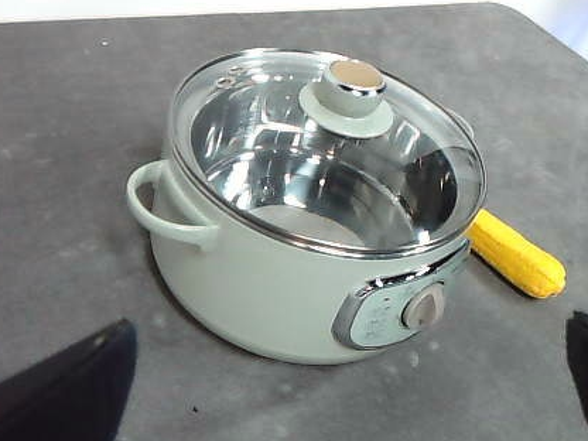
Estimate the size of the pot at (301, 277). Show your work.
Actual size ≈ 21.6 cm
Opposite edges: (167, 133), (448, 281)
Size in the image = √((448 − 167)² + (281 − 133)²) = 318 px
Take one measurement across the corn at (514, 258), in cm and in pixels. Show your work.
Actual size ≈ 4.1 cm
Opposite edges: (503, 276), (528, 240)
Size in the image = √((528 − 503)² + (276 − 240)²) = 44 px
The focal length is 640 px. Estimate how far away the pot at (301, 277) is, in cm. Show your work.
Distance = focal length × actual size / size in the image = 640 × 21.6 / 318 = 43.5 cm
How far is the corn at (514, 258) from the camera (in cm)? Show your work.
Distance = focal length × actual size / size in the image = 640 × 4.1 / 44 = 59.6 cm
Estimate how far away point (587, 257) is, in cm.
68.2
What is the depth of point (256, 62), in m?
0.523
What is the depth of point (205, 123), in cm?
47.9
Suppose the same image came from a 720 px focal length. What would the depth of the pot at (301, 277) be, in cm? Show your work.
Distance = focal length × actual size / size in the image = 720 × 21.6 / 318 = 48.9 cm
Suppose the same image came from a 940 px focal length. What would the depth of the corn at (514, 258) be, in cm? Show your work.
Distance = focal length × actual size / size in the image = 940 × 4.1 / 44 = 87.6 cm
